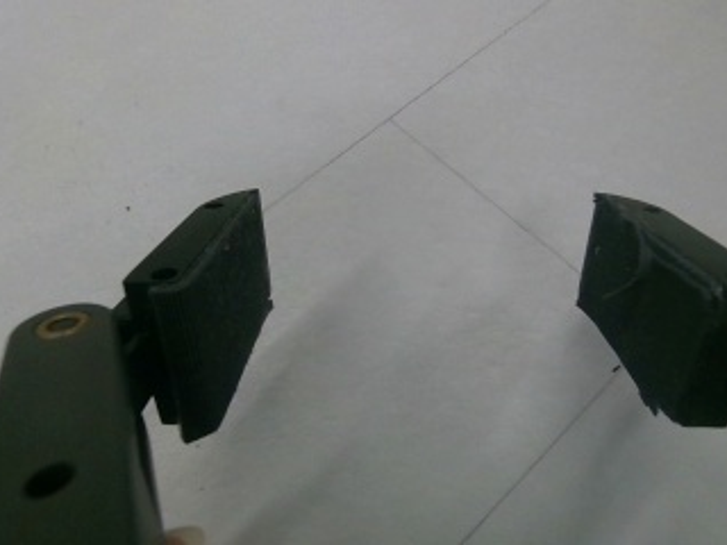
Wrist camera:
> Give me the depth of the spot at pixel <226, 55>. Roughly is fine. Tell me briefly.
166 mm or so.
> Give me the depth of the spot at pixel <573, 289>. Roughly is fine. Tell me briefly.
116 mm or so.
> Give me the depth of the spot at pixel <646, 160>. Roughly is fine. Tell me briefly.
129 mm or so.
> Give me the depth of the spot at pixel <287, 462>. Roughly is fine. Tell me briefly.
107 mm or so.
> Give me the depth of the spot at pixel <78, 35>. Roughly is fine. Tell me briefly.
179 mm or so.
> Give me the depth of the spot at pixel <598, 466>. Roughly is fine. Tell me briefly.
99 mm or so.
> What distance is the spot at pixel <698, 432> from the camera at? Roughly is fine. Tell me briefly.
99 mm from the camera.
